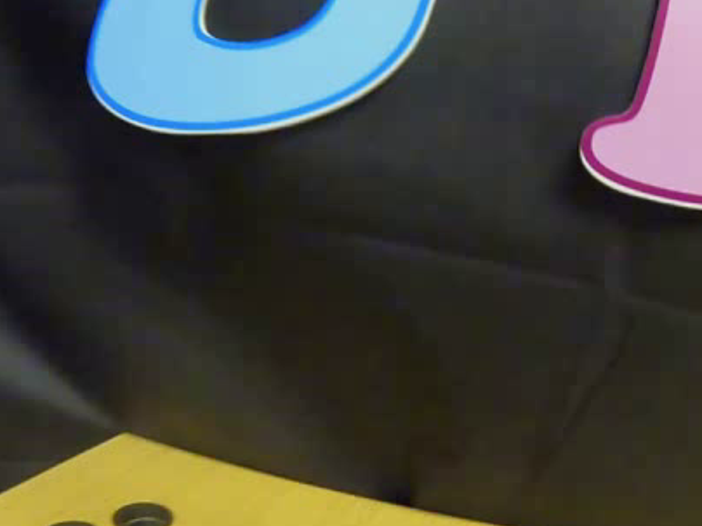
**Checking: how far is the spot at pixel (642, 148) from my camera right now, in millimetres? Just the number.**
309

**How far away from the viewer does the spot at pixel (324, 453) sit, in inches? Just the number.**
18

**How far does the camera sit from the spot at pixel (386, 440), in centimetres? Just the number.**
42

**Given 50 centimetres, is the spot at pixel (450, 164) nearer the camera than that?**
Yep.

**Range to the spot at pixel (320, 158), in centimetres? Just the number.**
38

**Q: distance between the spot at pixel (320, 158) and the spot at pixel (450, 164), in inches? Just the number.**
4

